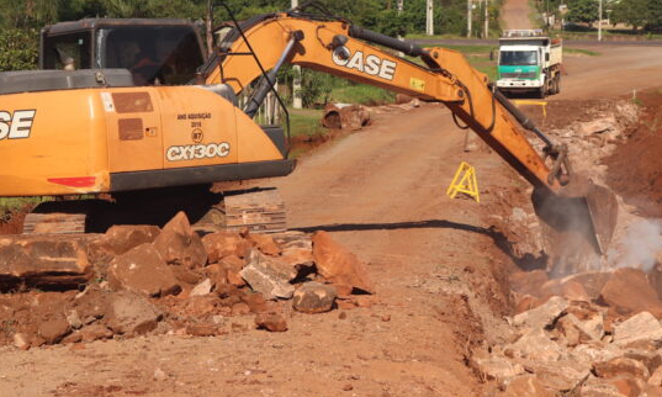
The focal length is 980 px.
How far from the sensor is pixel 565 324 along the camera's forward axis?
1441 cm

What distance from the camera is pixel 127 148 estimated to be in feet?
38.2

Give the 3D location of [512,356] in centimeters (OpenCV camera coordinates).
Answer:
(235, 205, 1269)

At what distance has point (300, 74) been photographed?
3887 cm

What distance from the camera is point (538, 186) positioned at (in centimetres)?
1687

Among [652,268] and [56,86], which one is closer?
[56,86]

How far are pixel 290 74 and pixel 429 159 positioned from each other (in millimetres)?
16318

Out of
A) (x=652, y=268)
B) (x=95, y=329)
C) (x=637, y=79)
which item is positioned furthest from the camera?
(x=637, y=79)

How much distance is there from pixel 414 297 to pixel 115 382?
5106 millimetres

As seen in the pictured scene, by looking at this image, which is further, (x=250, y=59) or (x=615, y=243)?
(x=615, y=243)

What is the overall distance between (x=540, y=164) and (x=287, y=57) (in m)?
5.27

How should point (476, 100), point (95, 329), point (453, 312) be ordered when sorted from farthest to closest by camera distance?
point (476, 100) → point (453, 312) → point (95, 329)

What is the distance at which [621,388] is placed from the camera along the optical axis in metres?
11.2

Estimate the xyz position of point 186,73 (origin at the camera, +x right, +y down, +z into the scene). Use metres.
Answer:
(-1.95, -1.70, 13.38)

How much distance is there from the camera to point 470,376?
35.6 ft

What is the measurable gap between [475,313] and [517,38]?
30.8m

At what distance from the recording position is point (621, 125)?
36.4 metres

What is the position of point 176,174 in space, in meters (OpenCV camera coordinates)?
(-1.88, -0.29, 12.07)

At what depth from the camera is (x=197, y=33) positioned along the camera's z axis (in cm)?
1338

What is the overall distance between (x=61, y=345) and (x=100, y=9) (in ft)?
190

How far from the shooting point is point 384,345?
11009mm

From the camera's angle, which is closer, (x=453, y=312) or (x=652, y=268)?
(x=453, y=312)

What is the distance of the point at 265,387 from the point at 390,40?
698cm
